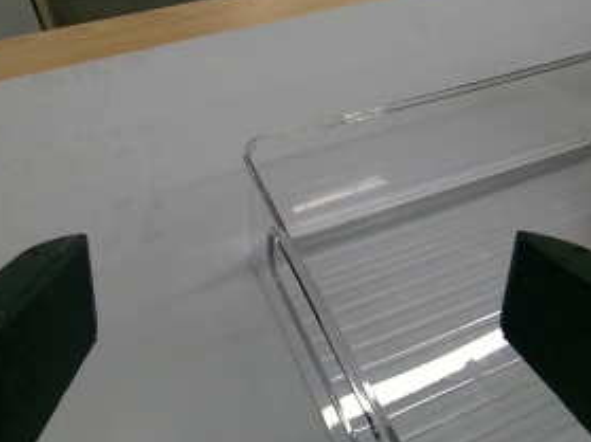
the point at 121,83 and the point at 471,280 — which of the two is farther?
the point at 121,83

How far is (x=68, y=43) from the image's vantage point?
0.38 m

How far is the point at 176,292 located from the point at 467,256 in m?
0.15

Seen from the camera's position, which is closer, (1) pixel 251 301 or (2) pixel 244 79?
(1) pixel 251 301

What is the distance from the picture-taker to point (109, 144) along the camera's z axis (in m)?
0.29

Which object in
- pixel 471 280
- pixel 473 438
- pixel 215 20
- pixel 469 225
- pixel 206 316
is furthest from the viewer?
pixel 215 20

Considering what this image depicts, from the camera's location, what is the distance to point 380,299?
0.24 meters

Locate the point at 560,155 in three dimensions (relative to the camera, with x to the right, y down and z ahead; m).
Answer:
(0.168, -0.042, 0.311)

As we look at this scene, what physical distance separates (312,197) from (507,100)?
173 mm

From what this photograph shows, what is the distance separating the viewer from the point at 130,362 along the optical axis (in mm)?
206

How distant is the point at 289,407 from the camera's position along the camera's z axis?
200 mm

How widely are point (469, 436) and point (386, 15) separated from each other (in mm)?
341

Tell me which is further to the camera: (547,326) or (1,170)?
(1,170)

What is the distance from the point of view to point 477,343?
226mm

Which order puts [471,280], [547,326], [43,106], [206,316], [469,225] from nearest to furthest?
1. [547,326]
2. [206,316]
3. [471,280]
4. [469,225]
5. [43,106]

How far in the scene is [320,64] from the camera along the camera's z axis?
358mm

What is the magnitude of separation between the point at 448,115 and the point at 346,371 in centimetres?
24.0

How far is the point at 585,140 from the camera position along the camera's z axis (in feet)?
1.05

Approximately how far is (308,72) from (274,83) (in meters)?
0.03

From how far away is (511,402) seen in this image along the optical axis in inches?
8.27

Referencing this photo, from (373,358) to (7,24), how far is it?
141.0 cm

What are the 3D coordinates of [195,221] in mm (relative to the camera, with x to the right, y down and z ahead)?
(-57, 0, 258)

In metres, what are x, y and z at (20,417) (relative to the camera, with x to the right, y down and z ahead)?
(-0.041, 0.030, 0.064)
